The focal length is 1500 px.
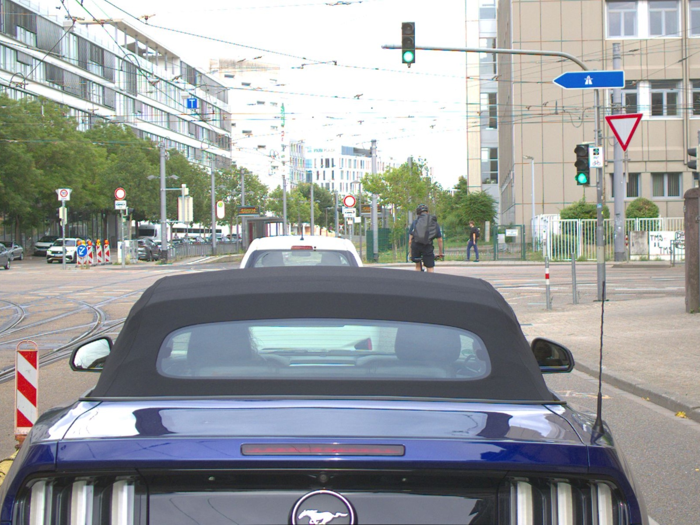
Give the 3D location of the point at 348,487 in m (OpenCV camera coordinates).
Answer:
(0.00, 0.53, 3.59)

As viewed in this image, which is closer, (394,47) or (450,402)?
(450,402)

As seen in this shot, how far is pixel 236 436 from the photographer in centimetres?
394

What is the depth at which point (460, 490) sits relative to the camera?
365 cm

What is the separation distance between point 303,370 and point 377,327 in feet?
6.49

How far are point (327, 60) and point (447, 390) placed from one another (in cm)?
2875

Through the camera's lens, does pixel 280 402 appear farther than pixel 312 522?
Yes

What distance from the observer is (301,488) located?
11.6 feet

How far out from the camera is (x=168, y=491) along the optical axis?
11.5ft

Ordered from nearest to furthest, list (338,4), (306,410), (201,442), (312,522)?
(312,522) < (201,442) < (306,410) < (338,4)

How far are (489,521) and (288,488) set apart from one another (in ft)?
1.72

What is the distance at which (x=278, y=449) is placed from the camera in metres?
3.80

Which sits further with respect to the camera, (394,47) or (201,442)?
(394,47)

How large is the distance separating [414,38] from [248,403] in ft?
84.2

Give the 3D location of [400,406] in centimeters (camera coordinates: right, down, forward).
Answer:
(14, 40, 419)

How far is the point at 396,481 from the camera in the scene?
11.8 feet

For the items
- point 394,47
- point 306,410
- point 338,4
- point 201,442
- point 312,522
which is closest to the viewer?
point 312,522

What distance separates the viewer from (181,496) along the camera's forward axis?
3.55m

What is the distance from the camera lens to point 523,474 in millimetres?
3666

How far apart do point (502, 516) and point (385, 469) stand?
0.32m

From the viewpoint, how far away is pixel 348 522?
141 inches

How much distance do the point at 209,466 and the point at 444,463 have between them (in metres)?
0.57

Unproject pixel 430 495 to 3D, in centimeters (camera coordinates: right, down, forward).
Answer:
(19, 54, 349)
